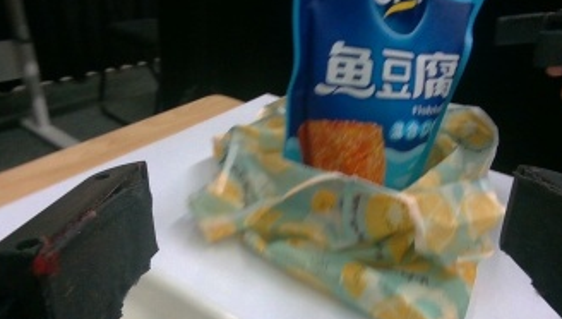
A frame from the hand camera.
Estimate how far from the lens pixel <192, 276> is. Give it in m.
0.273 meters, roughly.
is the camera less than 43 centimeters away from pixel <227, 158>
yes
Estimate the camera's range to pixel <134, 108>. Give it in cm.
196.1 centimeters from the camera.
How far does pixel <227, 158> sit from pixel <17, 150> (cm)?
My estimate is 156.1 centimeters.
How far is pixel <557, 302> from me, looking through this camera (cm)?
Around 7.7 centimeters.
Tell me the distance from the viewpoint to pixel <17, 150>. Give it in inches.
It's roughly 59.9 inches from the lens.
